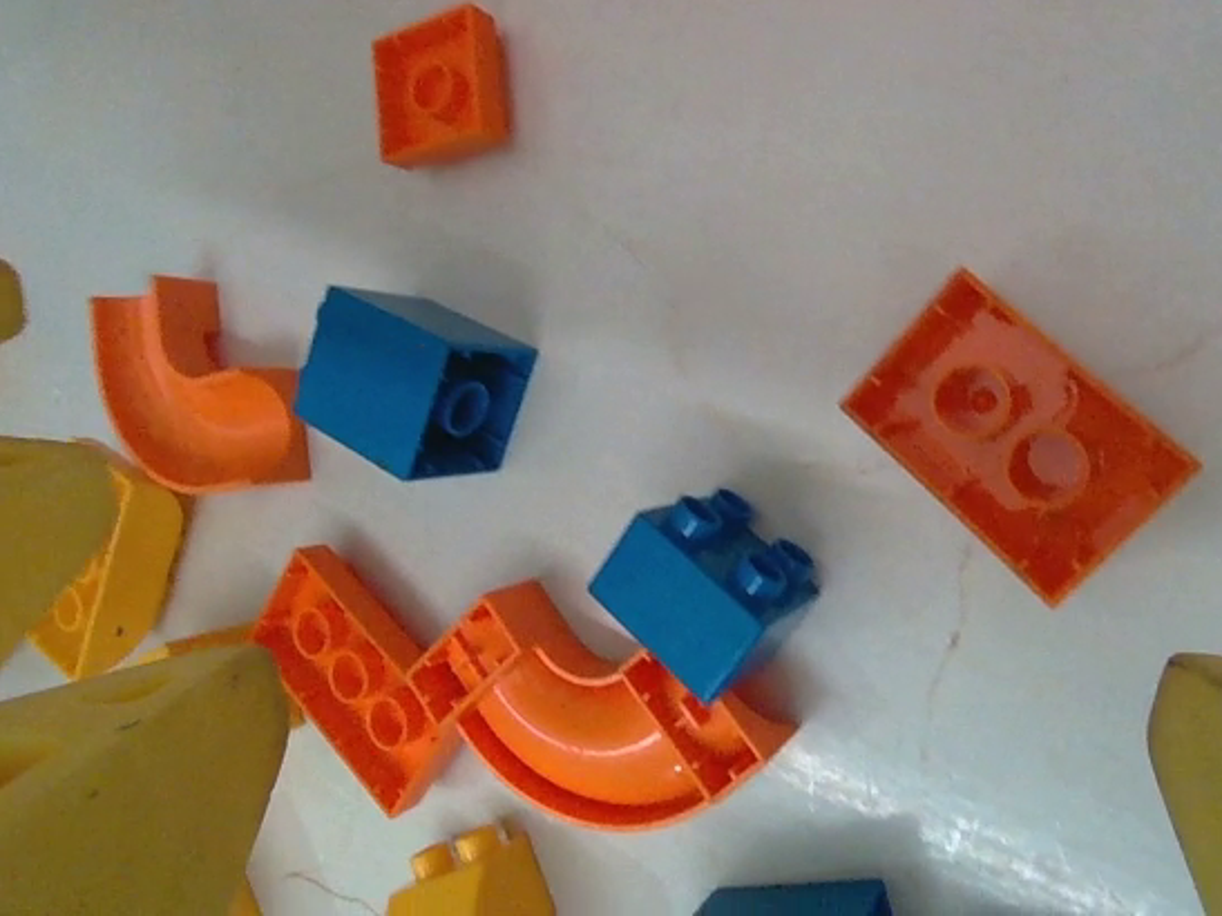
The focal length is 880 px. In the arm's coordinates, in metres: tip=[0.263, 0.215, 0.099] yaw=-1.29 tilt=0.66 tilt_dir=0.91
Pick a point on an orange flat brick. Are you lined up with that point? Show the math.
Orange flat brick: pixel (1022, 430)
Going straight down, the gripper lands at: (898, 576)
Offset right in the picture ≈ 0.025 m
Offset up in the picture ≈ 0.029 m
Picture right, in the arm's axes = (cos(yaw), sin(yaw)) = (cos(-1.29), sin(-1.29)) = (0.277, -0.961)
Picture up, in the arm's axes = (-sin(yaw), cos(yaw)) = (0.961, 0.277)
Move = offset right × picture right + offset up × picture up = 0.025 × (0.277, -0.961) + 0.029 × (0.961, 0.277) = (0.035, -0.016) m
New position = tip + move = (0.263, 0.215) + (0.035, -0.016) = (0.298, 0.199) m
Distance to move = √(0.035² + (-0.016)²) = 0.038 m
Lined up (within 0.02 m)? 0.038 ≥ 0.02, so no
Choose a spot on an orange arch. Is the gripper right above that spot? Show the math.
Orange arch: pixel (602, 727)
Going straight down, the gripper lands at: (898, 576)
Offset right in the picture ≈ -0.060 m
Offset up in the picture ≈ -0.035 m
Picture right, in the arm's axes = (cos(yaw), sin(yaw)) = (cos(-1.29), sin(-1.29)) = (0.277, -0.961)
Picture up, in the arm's axes = (-sin(yaw), cos(yaw)) = (0.961, 0.277)
Move = offset right × picture right + offset up × picture up = -0.060 × (0.277, -0.961) + (-0.035) × (0.961, 0.277) = (-0.050, 0.048) m
New position = tip + move = (0.263, 0.215) + (-0.050, 0.048) = (0.213, 0.263) m
Distance to move = √((-0.050)² + 0.048²) = 0.069 m
Lined up (within 0.02 m)? 0.069 ≥ 0.02, so no
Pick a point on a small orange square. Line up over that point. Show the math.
Small orange square: pixel (438, 81)
Going straight down, the gripper lands at: (898, 576)
Offset right in the picture ≈ -0.110 m
Offset up in the picture ≈ 0.113 m
Picture right, in the arm's axes = (cos(yaw), sin(yaw)) = (cos(-1.29), sin(-1.29)) = (0.277, -0.961)
Picture up, in the arm's axes = (-sin(yaw), cos(yaw)) = (0.961, 0.277)
Move = offset right × picture right + offset up × picture up = -0.110 × (0.277, -0.961) + 0.113 × (0.961, 0.277) = (0.078, 0.137) m
New position = tip + move = (0.263, 0.215) + (0.078, 0.137) = (0.341, 0.352) m
Distance to move = √(0.078² + 0.137²) = 0.158 m
Lined up before the move (within 0.02 m)? 0.158 ≥ 0.02, so no
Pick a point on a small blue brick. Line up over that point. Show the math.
Small blue brick: pixel (707, 593)
Going straight down, the gripper lands at: (898, 576)
Offset right in the picture ≈ -0.026 m
Offset up in the picture ≈ -0.001 m
Picture right, in the arm's axes = (cos(yaw), sin(yaw)) = (cos(-1.29), sin(-1.29)) = (0.277, -0.961)
Picture up, in the arm's axes = (-sin(yaw), cos(yaw)) = (0.961, 0.277)
Move = offset right × picture right + offset up × picture up = -0.026 × (0.277, -0.961) + (-0.001) × (0.961, 0.277) = (-0.008, 0.025) m
New position = tip + move = (0.263, 0.215) + (-0.008, 0.025) = (0.255, 0.240) m
Distance to move = √((-0.008)² + 0.025²) = 0.026 m
Lined up before the move (within 0.02 m)? 0.026 ≥ 0.02, so no
